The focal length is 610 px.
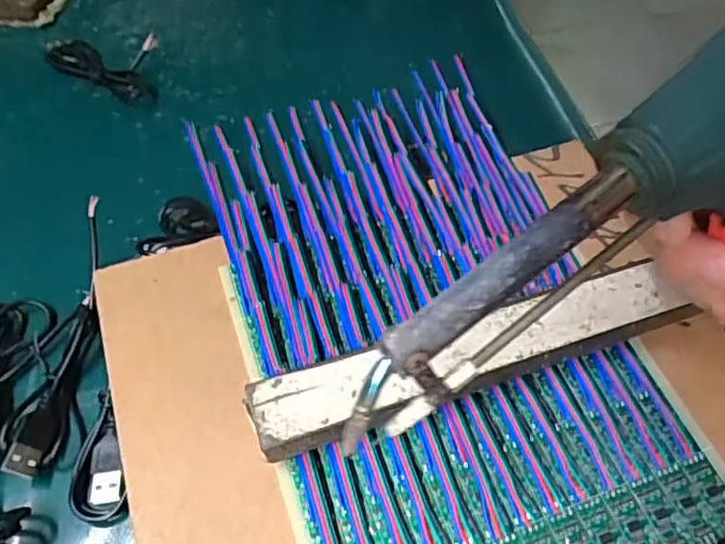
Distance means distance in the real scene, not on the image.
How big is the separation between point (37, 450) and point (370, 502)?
15.2 centimetres

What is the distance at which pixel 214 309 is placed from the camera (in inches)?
11.32

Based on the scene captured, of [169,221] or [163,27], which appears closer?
[169,221]

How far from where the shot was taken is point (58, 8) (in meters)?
0.503

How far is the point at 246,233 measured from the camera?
300 millimetres

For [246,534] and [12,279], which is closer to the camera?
[246,534]

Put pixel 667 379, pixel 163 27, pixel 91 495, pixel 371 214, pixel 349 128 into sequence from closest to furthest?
pixel 667 379 → pixel 91 495 → pixel 371 214 → pixel 349 128 → pixel 163 27

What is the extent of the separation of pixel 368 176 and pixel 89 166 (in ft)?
0.629

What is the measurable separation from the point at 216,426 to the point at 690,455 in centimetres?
19.3

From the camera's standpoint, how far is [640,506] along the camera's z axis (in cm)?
20.9

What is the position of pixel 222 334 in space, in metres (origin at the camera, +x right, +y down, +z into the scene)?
(-0.060, 0.030, 0.279)

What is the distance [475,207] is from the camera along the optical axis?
0.303 meters

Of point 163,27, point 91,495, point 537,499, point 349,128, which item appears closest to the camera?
point 537,499

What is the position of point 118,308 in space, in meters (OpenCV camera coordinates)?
(-0.108, 0.019, 0.291)

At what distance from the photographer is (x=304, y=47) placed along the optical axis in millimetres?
458

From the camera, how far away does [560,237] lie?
0.527ft

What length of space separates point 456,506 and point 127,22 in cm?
43.4

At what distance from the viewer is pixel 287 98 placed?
1.445 ft

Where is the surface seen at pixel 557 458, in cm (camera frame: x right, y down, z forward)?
(7.8, 7.4, 22.5)

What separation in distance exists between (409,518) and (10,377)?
208mm

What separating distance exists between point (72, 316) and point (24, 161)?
0.146 metres

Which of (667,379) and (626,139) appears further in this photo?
(667,379)

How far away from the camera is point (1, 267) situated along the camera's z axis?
14.12 inches
